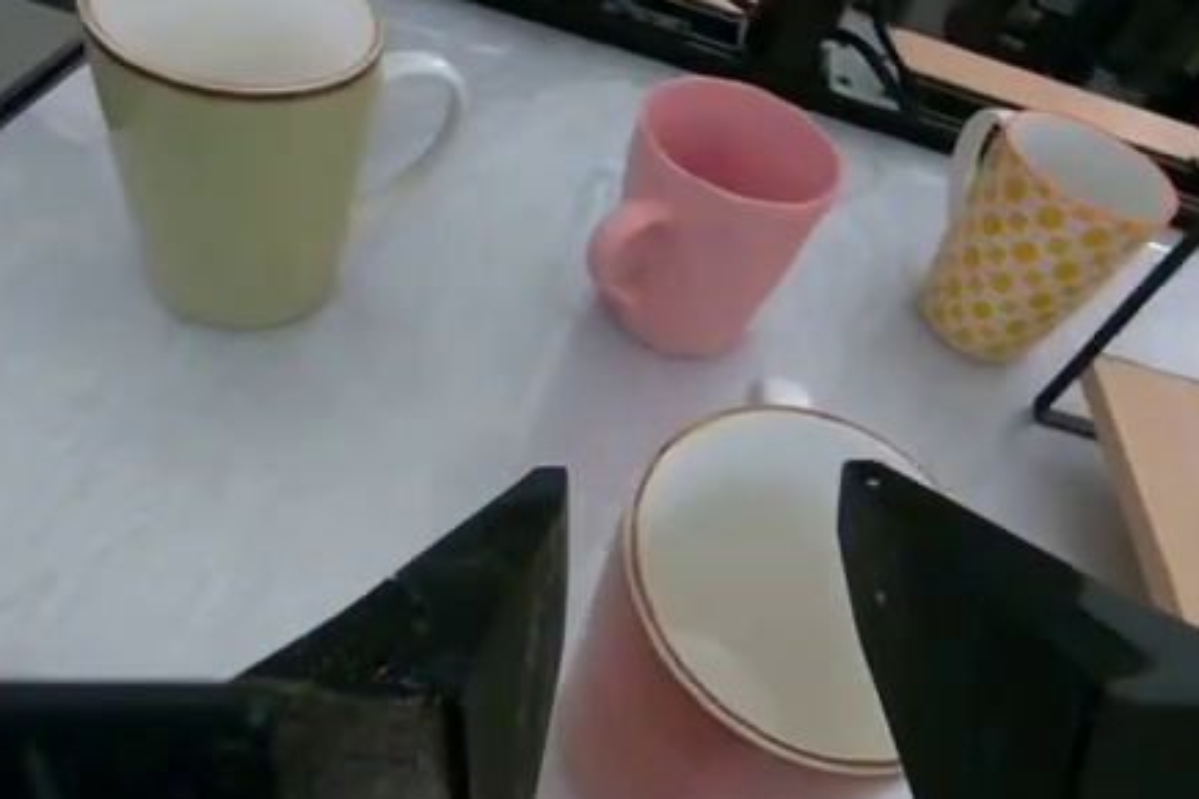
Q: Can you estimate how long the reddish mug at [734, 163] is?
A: 11.9 centimetres
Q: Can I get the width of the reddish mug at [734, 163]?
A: 7.5 centimetres
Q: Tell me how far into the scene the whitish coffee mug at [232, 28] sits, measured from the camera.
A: 28.7 centimetres
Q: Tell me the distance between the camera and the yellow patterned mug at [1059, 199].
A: 38.2 centimetres
